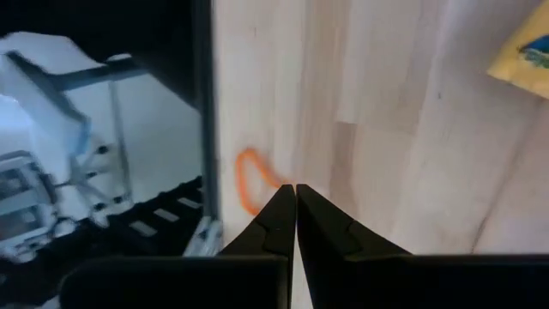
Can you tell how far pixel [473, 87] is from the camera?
127 millimeters

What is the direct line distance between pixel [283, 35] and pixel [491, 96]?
113 millimeters

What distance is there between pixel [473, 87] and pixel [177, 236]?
365 millimeters

